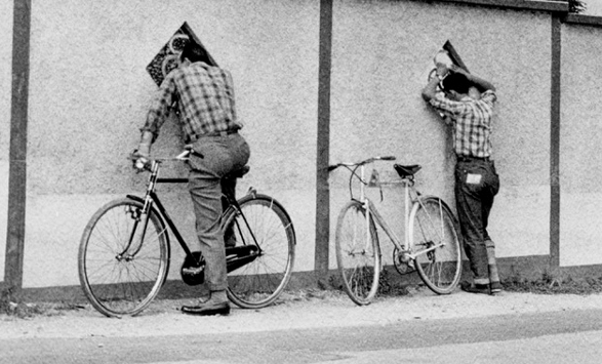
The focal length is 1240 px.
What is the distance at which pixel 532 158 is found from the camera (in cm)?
1205

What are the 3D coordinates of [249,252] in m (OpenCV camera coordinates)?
(-0.40, 0.55, 9.69)

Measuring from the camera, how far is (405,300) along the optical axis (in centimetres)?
1073

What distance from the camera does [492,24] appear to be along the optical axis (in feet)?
38.8

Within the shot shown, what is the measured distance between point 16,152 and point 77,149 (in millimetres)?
468

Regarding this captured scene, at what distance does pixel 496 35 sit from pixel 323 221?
2719 mm

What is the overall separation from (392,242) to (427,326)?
1692 millimetres

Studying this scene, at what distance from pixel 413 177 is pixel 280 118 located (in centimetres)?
151

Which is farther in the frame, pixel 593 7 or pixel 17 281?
pixel 593 7

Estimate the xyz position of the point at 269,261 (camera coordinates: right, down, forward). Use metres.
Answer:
(-0.26, 0.65, 10.21)

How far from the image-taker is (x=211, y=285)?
30.5 feet

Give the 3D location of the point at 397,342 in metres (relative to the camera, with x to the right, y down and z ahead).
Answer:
(0.66, 1.09, 8.48)

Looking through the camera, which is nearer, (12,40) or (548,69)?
(12,40)

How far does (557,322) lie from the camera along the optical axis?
32.1ft

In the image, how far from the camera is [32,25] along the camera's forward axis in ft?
29.9

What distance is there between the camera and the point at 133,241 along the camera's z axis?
9.33 meters

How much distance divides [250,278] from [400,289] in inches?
61.6

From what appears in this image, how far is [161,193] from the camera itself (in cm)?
984

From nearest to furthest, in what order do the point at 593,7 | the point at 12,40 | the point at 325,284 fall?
the point at 12,40, the point at 325,284, the point at 593,7

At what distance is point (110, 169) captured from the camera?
9463 mm

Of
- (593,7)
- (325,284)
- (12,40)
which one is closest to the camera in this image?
(12,40)

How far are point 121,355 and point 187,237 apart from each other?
2.54m
